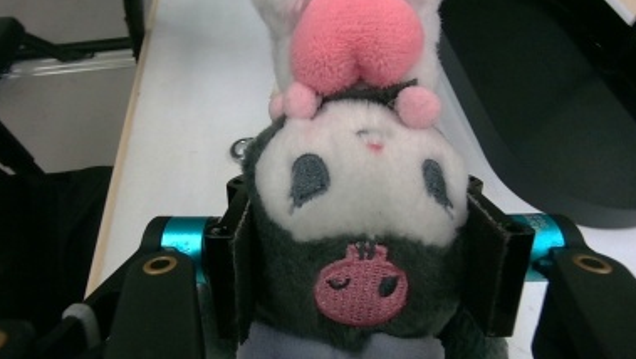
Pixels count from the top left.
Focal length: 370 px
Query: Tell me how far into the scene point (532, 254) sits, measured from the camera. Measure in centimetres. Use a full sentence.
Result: In camera coordinates, point (532, 254) has a depth of 7.1 centimetres.
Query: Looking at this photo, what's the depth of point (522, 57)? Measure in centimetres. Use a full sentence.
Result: Point (522, 57) sits 35.2 centimetres from the camera.
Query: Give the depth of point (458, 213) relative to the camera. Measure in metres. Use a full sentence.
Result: The estimated depth of point (458, 213) from the camera is 0.068 metres.
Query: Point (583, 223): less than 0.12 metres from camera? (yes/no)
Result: no
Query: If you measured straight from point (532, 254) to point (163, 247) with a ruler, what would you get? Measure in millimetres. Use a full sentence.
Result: The distance of point (532, 254) from point (163, 247) is about 72 millimetres.
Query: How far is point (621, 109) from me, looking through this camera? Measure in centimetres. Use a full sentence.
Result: In this image, the depth of point (621, 109) is roughly 31.2 centimetres.
